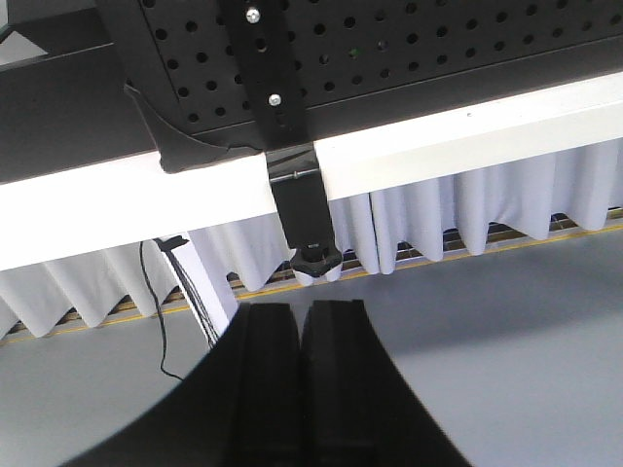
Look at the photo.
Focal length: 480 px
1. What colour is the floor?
Grey
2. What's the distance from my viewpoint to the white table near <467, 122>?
0.28 m
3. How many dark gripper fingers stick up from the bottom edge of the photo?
Two
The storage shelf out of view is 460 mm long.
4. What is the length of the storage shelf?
460 mm
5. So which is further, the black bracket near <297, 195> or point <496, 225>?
point <496, 225>
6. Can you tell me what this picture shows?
A tilted view of a white tabletop with black perforated parts on it, a black clamp-like piece at its edge, pale pleated material behind, a grey floor below, and dark gripper fingers at the bottom.
